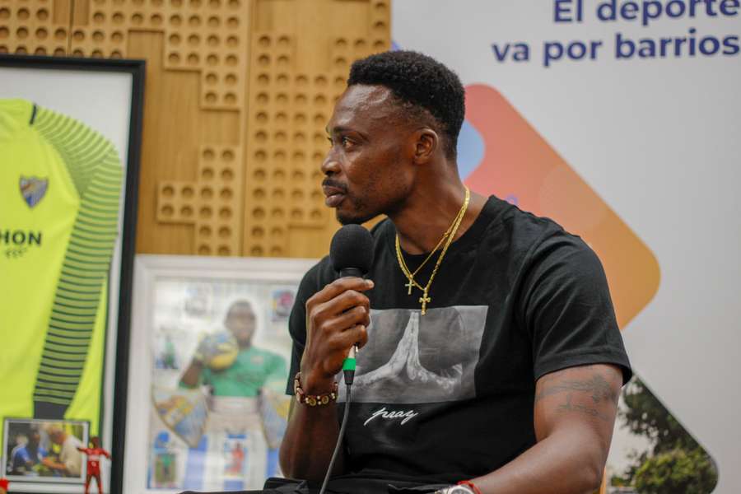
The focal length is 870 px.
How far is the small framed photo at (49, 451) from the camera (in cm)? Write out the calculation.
Opposite edges: (2, 442), (87, 442)
True size ≈ 33.8 cm
Apparent size = 87 − 2 = 85 px
Depth = focal length × true size / apparent size = 870 × 33.8 / 85 = 346.0 cm
